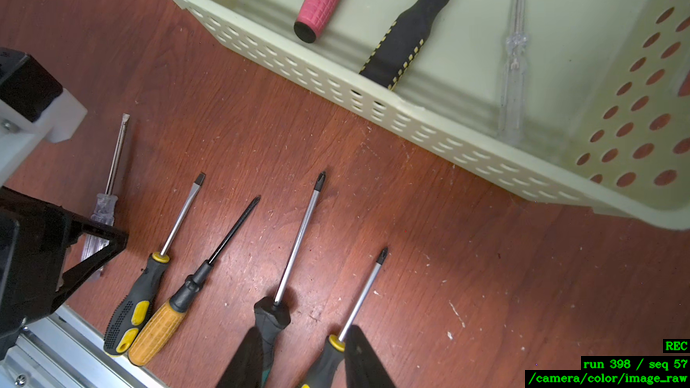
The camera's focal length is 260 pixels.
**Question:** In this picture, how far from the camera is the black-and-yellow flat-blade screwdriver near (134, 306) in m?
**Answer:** 0.212

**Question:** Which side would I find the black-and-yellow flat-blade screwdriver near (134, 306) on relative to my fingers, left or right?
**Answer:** left

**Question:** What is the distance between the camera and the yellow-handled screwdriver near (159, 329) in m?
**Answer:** 0.208

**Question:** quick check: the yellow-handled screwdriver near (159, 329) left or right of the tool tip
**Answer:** left

